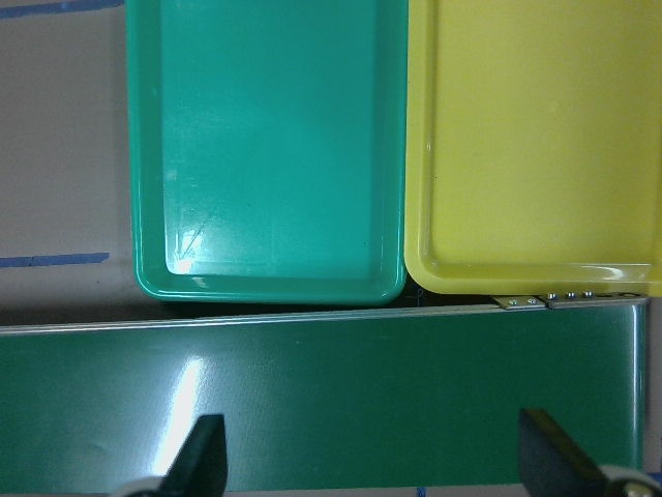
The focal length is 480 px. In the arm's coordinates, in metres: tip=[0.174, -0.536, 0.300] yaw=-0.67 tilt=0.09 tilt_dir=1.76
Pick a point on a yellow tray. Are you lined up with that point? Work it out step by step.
Yellow tray: pixel (534, 113)
Where the gripper would land: (367, 295)
Offset right in the picture ≈ 0.153 m
Offset up in the picture ≈ 0.161 m
Picture right, in the arm's axes = (cos(yaw), sin(yaw)) = (cos(-0.67), sin(-0.67)) = (0.784, -0.621)
Picture up, in the arm's axes = (-sin(yaw), cos(yaw)) = (0.621, 0.784)
Move = offset right · picture right + offset up · picture up = 0.153 · (0.784, -0.621) + 0.161 · (0.621, 0.784) = (0.220, 0.031) m
Target = tip + move = (0.174, -0.536) + (0.220, 0.031) = (0.394, -0.505) m
Length of the move = √(0.220² + 0.031²) = 0.222 m
Lined up (within 0.02 m)? 0.222 ≥ 0.02, so no
